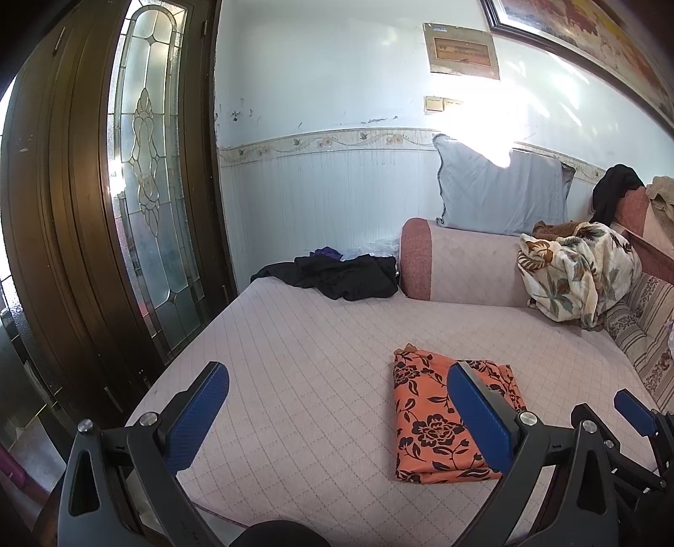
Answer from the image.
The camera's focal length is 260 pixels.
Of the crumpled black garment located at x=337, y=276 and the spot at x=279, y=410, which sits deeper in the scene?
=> It would be the crumpled black garment located at x=337, y=276.
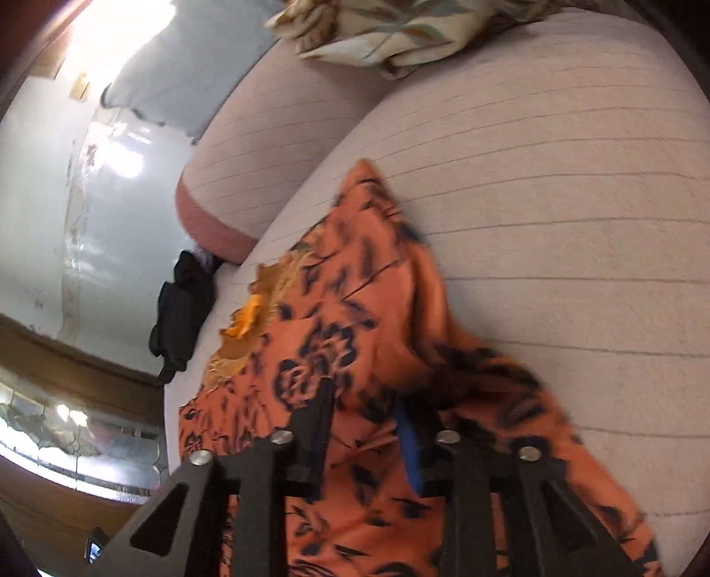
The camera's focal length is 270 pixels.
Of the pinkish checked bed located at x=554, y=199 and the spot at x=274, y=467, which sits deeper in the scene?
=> It would be the pinkish checked bed located at x=554, y=199.
